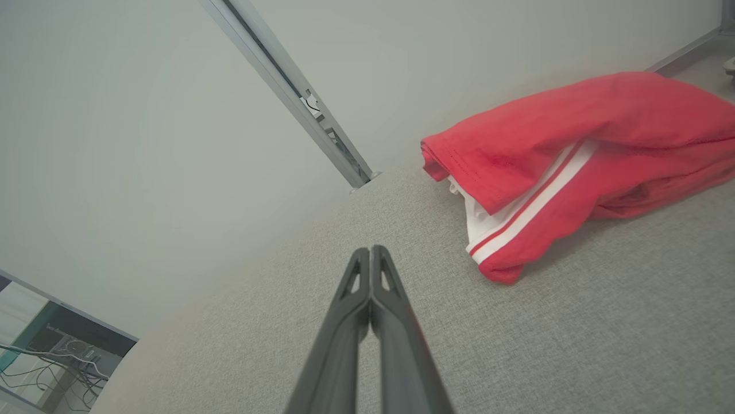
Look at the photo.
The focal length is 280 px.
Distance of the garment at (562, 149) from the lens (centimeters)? 19.4 cm
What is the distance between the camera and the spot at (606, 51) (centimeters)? 65.8 cm
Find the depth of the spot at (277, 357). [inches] 11.8 in
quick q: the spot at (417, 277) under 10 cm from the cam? No
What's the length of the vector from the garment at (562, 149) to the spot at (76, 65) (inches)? 36.3 in
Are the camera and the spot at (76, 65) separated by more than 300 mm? Yes
